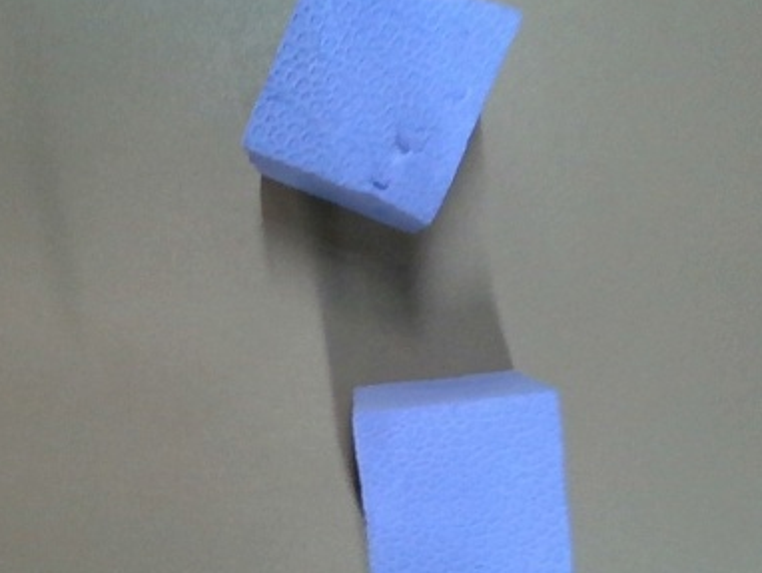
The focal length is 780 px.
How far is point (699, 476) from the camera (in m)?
0.278
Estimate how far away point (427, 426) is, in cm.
22.3
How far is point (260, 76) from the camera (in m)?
0.275
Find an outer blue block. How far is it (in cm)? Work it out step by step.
Position in the image: (459, 456)
Opposite edges: (362, 496), (562, 477)
Apparent span = √((562 - 362)² + (496 - 477)²) = 201 px
Actual span ≈ 5.8 cm
Depth = focal length × actual span / apparent span = 780 × 5.8 / 201 = 22.5 cm
